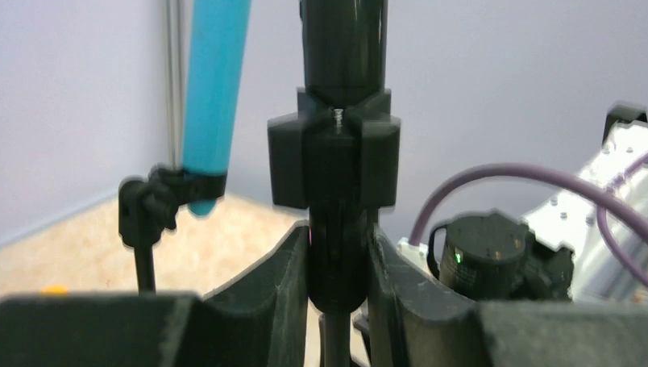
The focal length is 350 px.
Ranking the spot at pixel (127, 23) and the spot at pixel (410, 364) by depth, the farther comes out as the spot at pixel (127, 23).
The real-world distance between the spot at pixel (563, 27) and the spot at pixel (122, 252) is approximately 806 mm.
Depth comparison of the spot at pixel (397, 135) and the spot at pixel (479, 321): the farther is the spot at pixel (397, 135).
